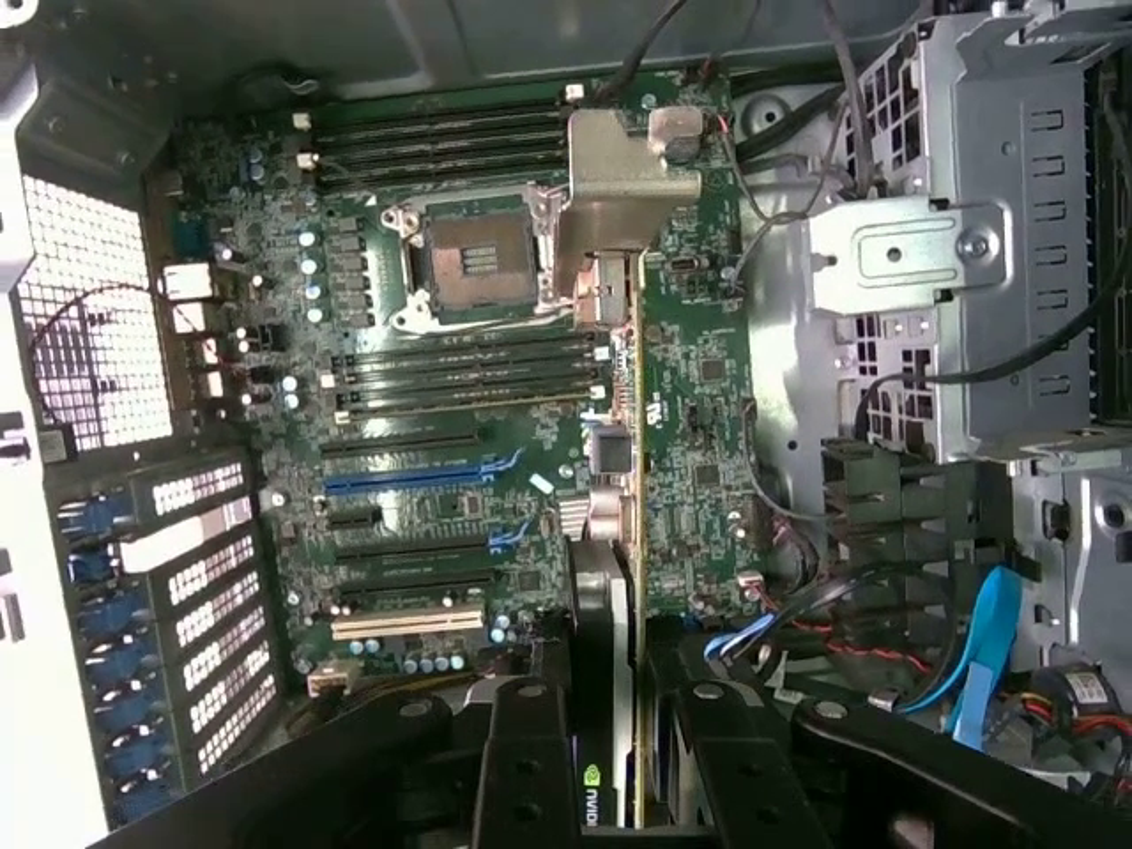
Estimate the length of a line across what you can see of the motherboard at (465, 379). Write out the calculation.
Actual span: about 29.8 cm
Edge pixels: (210, 406), (746, 350)
Apparent span = sqrt((746 - 210)^2 + (406 - 350)^2) = 539 px
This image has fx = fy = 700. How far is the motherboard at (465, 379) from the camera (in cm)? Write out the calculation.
Depth = focal length * actual span / apparent span = 700 * 29.8 / 539 = 38.7 cm
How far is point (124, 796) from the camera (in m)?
0.28
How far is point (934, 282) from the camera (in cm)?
30.5
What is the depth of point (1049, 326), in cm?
30.8
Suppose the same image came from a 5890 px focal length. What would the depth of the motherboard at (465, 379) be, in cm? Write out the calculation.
Depth = focal length * actual span / apparent span = 5890 * 29.8 / 539 = 325.6 cm
